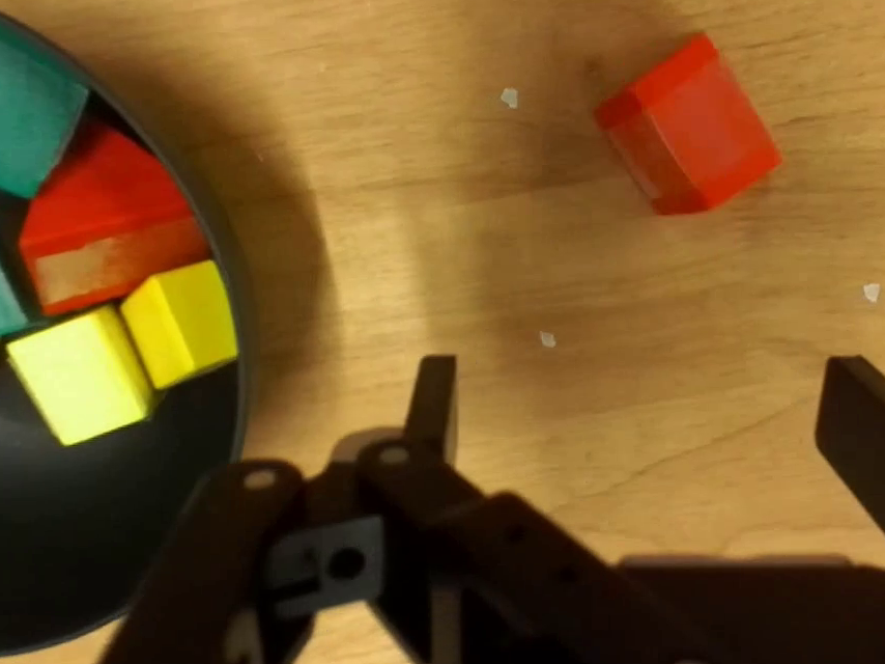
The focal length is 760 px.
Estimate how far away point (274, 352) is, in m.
0.249
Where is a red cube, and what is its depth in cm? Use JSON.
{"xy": [690, 130], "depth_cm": 19.7}
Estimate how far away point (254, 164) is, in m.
0.233
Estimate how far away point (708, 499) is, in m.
0.263
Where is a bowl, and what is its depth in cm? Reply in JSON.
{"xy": [32, 541], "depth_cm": 23.5}
